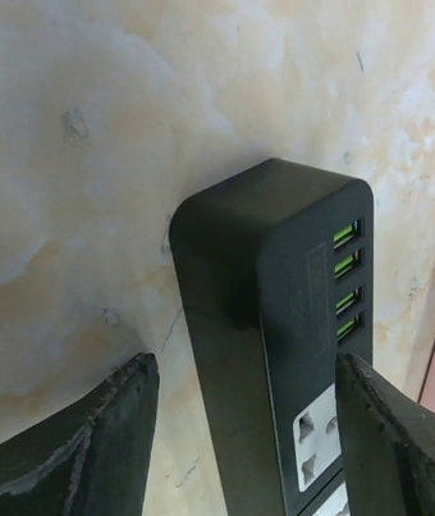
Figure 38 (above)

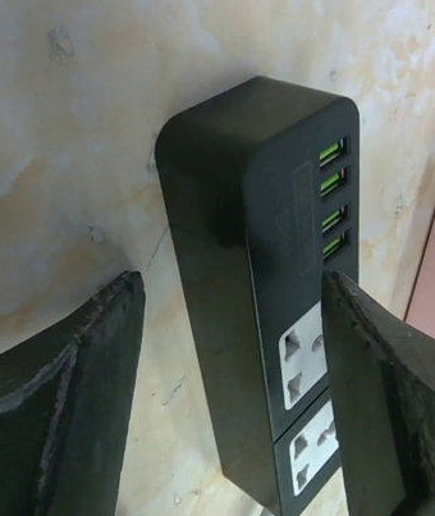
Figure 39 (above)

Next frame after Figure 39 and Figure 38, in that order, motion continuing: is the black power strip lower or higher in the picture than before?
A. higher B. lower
B

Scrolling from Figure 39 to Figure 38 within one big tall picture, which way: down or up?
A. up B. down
A

